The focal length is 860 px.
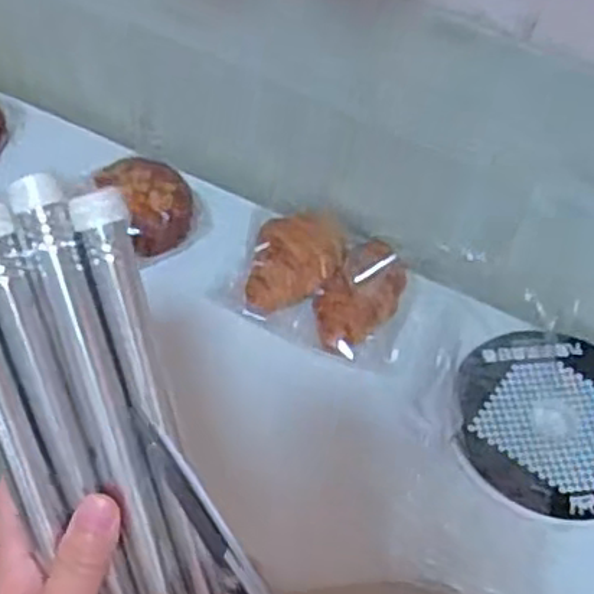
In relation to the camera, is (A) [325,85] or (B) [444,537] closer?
(B) [444,537]

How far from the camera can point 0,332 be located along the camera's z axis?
1.059ft

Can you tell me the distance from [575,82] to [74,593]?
1.734 feet

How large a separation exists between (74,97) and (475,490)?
0.538m

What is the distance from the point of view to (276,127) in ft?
2.616

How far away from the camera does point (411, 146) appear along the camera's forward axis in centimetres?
76.6

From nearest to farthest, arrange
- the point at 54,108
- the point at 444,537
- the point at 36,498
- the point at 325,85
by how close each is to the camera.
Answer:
the point at 36,498, the point at 444,537, the point at 325,85, the point at 54,108

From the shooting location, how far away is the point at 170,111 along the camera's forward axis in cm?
83.2

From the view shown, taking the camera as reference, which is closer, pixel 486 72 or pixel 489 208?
pixel 486 72

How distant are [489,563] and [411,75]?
1.264ft

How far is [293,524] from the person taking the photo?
2.149 feet

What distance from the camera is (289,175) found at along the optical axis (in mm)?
822

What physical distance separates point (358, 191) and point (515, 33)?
0.205 meters

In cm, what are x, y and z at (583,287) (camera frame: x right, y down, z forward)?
(24.2, -0.3, 79.3)

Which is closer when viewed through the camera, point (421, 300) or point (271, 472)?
point (271, 472)

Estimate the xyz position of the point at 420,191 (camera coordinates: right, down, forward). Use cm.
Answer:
(10.3, -8.8, 78.9)

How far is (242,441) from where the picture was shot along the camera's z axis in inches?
28.25

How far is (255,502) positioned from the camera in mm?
672

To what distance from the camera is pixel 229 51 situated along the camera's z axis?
29.79 inches

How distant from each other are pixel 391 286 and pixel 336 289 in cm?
4.7

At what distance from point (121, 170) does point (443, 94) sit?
28.8 cm

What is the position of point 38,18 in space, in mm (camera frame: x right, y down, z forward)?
(-238, -252, 805)

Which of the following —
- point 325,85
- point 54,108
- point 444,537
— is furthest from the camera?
point 54,108
